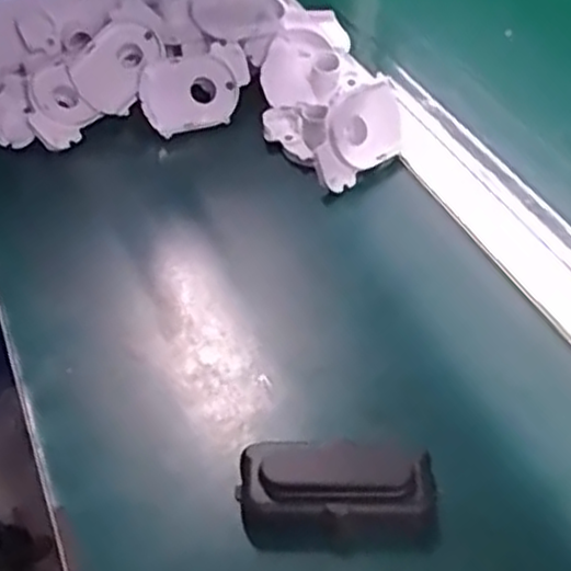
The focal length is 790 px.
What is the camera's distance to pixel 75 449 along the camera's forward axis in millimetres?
492

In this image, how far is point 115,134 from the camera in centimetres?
69.7

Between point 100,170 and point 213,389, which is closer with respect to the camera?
point 213,389

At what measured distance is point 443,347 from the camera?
1.799 ft

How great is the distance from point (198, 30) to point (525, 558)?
1.684 ft

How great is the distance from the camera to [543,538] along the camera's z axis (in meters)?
0.441

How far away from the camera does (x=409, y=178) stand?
64.9 cm

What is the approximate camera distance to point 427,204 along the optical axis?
0.636 m

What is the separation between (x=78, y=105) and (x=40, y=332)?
23.3cm

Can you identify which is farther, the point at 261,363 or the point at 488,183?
the point at 488,183

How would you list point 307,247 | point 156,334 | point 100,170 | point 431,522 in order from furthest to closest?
point 100,170, point 307,247, point 156,334, point 431,522

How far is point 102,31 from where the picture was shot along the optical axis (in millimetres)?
684

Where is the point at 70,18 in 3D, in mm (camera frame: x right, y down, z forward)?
(-187, -233, 694)

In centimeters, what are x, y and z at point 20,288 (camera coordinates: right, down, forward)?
(-19.4, 0.2, 57.7)

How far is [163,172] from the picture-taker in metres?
0.677

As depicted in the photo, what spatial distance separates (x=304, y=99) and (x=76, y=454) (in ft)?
1.167

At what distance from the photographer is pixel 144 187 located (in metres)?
0.669

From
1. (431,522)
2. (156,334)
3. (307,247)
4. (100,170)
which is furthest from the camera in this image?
(100,170)

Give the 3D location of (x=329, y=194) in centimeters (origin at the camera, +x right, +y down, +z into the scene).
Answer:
(3.5, -7.2, 63.2)

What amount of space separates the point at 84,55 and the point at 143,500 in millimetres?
404

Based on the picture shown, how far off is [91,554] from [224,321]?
0.578 feet

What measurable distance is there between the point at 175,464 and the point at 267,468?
0.072m
